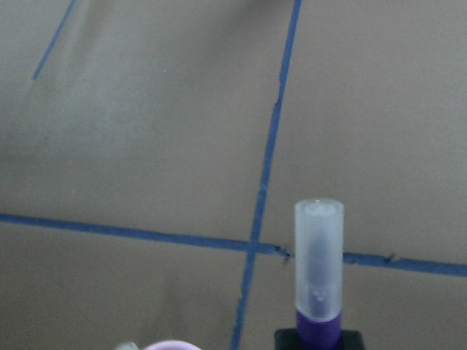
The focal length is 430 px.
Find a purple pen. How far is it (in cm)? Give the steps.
Pixel: (319, 275)
Edge pixels: (294, 274), (342, 274)
Apparent span = 342 - 294 = 48 px
Physical span ≈ 1.7 cm
Depth = focal length × physical span / apparent span = 430 × 1.7 / 48 = 15.2 cm
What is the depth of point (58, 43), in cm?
67.4
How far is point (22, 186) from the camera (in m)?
0.546
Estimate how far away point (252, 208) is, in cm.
43.9
